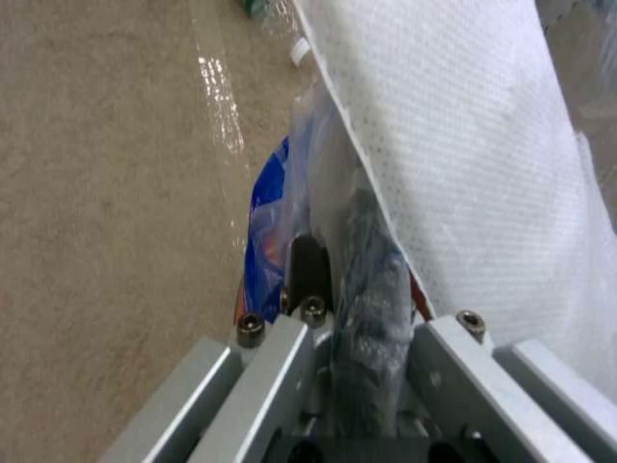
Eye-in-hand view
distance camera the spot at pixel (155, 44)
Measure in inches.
Approx. 17.3 in.
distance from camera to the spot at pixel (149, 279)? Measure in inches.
Approx. 14.2 in.
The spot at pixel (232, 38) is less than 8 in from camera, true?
No.
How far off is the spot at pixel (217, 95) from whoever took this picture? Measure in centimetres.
Approx. 45.3 cm.
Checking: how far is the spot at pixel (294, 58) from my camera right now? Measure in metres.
Approx. 0.502 m.
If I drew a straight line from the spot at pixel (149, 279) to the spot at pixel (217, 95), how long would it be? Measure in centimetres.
Approx. 21.5 cm.
